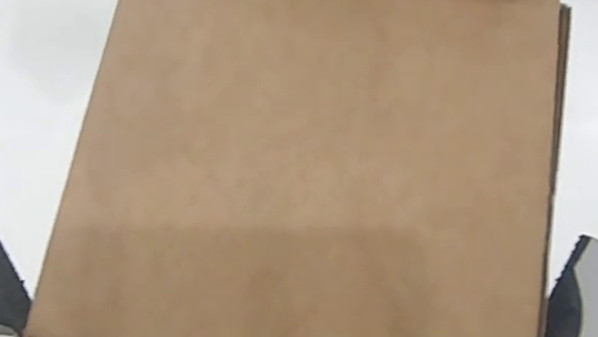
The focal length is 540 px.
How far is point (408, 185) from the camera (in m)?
0.093
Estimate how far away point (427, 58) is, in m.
0.101
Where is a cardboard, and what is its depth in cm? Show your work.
Pixel: (310, 181)
Opposite edges: (98, 70), (554, 159)
Size in the image = sqrt((554 - 98)**2 + (159 - 70)**2) = 465 px
Physical size ~ 8.5 cm
Depth = focal length * physical size / size in the image = 540 * 8.5 / 465 = 9.9 cm
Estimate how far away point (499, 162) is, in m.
0.094
